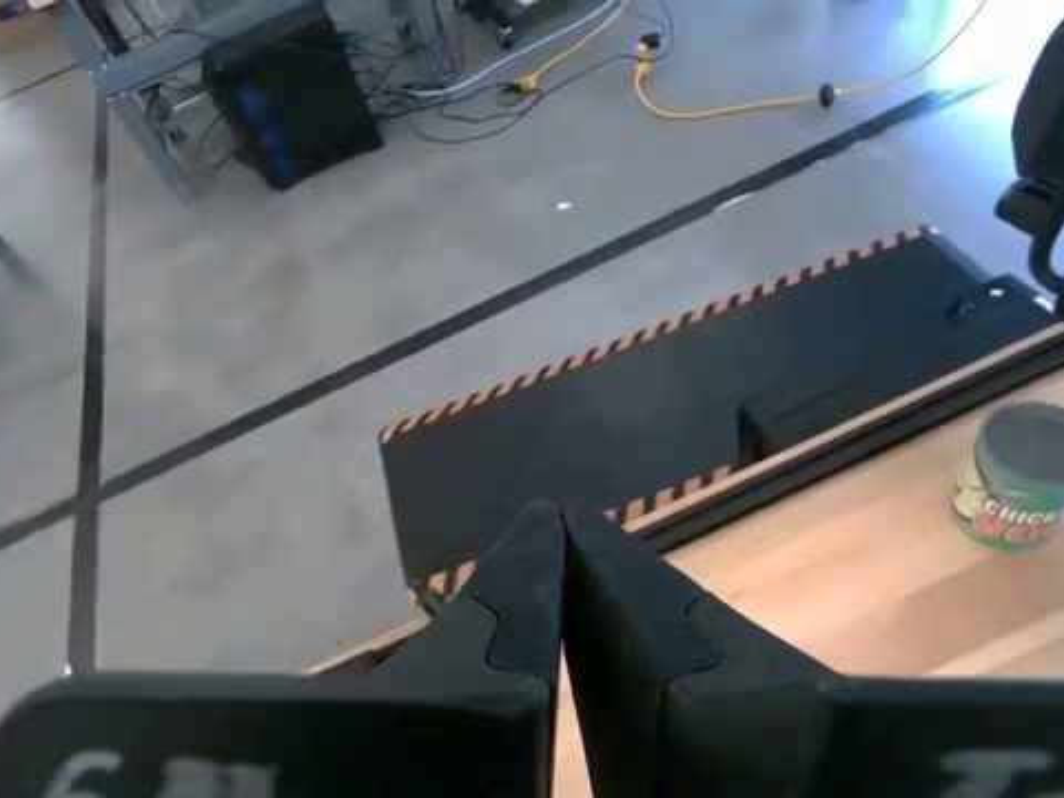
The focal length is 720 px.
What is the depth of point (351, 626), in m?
1.546
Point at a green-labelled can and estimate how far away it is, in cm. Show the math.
Pixel: (1038, 457)
Edge pixels: (992, 546), (1060, 409)
Apparent size = √((1060 − 992)² + (546 − 409)²) = 153 px
Physical size ≈ 10.0 cm
Distance = focal length × physical size / apparent size = 720 × 10.0 / 153 = 47.1 cm
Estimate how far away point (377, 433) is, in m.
1.872
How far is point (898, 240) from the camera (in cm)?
179.2
